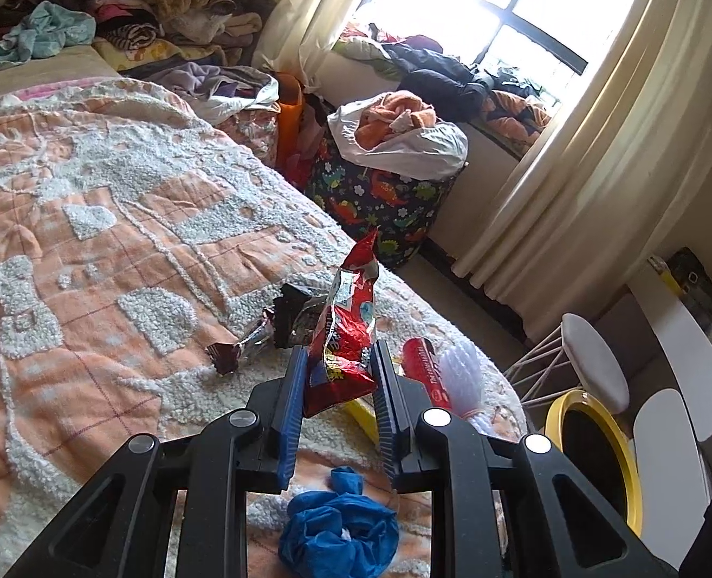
Please report the distance between the lens and the red snack wrapper. [cm] Format: JSON
=> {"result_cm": 12.7}
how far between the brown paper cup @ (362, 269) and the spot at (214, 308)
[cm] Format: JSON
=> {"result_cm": null}
